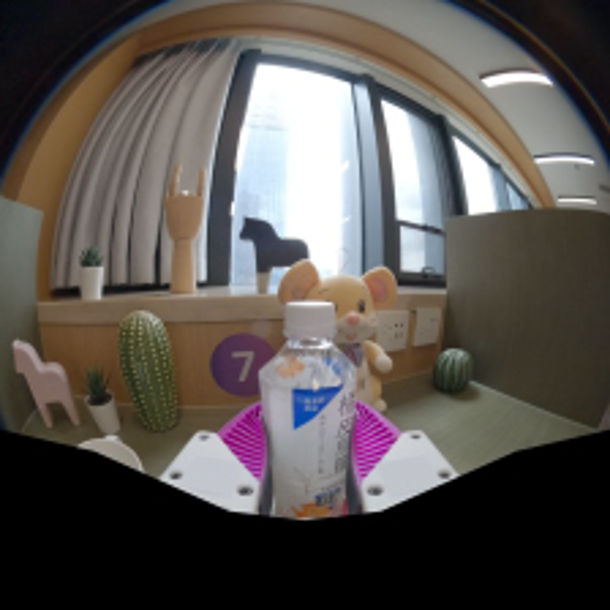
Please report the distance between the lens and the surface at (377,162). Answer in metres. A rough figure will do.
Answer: About 1.02m from the camera.
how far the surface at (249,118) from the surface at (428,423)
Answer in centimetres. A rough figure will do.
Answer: Around 130cm.
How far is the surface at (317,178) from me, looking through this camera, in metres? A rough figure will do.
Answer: Close to 1.05m.
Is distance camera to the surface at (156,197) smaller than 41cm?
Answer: no
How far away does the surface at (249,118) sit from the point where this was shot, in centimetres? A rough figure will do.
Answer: Maybe 85cm.
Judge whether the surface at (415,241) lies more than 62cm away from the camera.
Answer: yes
